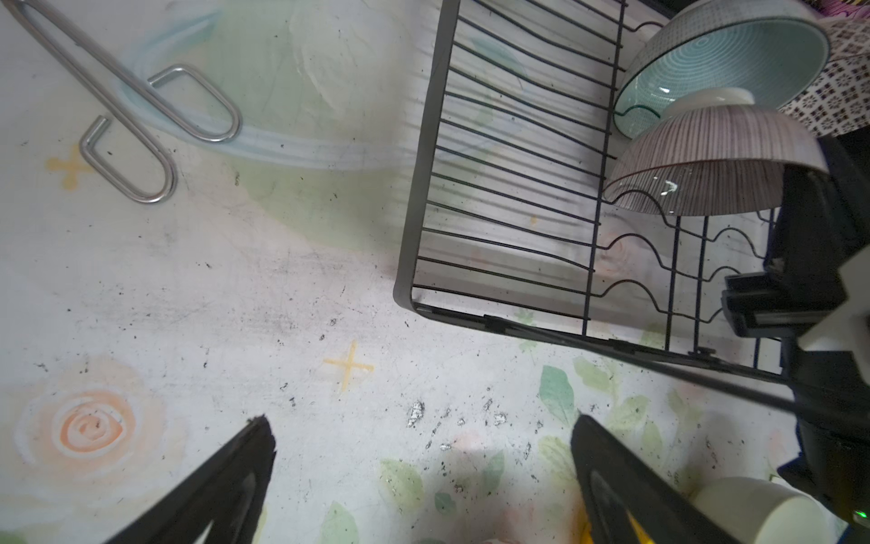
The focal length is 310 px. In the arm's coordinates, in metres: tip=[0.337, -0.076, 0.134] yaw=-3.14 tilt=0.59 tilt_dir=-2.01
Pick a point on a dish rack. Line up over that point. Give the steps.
Dish rack: pixel (527, 259)
Where the gripper would land: (372, 352)
Error right in the image: about 0.124 m
Error up in the image: about 0.063 m
Image right, in the arm's axes = (cos(yaw), sin(yaw)) = (cos(-3.14), sin(-3.14)) = (-1.000, -0.002)
Image up, in the arm's axes = (-sin(yaw), cos(yaw)) = (0.002, -1.000)
Move = error right * image right + error up * image up = 0.124 * (-1.000, -0.002) + 0.063 * (0.002, -1.000) = (-0.124, -0.063) m
Target = tip + move = (0.337, -0.076) + (-0.124, -0.063) = (0.213, -0.139) m
Length of the move = sqrt((-0.124)^2 + (-0.063)^2) = 0.139 m
Already lined up (within 0.02 m)? 0.139 >= 0.02, so no
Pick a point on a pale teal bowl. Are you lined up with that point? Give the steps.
Pale teal bowl: pixel (756, 46)
Where the gripper would land: (372, 352)
Error right in the image: about 0.248 m
Error up in the image: about 0.196 m
Image right, in the arm's axes = (cos(yaw), sin(yaw)) = (cos(-3.14), sin(-3.14)) = (-1.000, -0.002)
Image up, in the arm's axes = (-sin(yaw), cos(yaw)) = (0.002, -1.000)
Move = error right * image right + error up * image up = 0.248 * (-1.000, -0.002) + 0.196 * (0.002, -1.000) = (-0.248, -0.196) m
Target = tip + move = (0.337, -0.076) + (-0.248, -0.196) = (0.089, -0.272) m
Length of the move = sqrt((-0.248)^2 + (-0.196)^2) = 0.316 m
Lined up (within 0.02 m)? 0.316 >= 0.02, so no
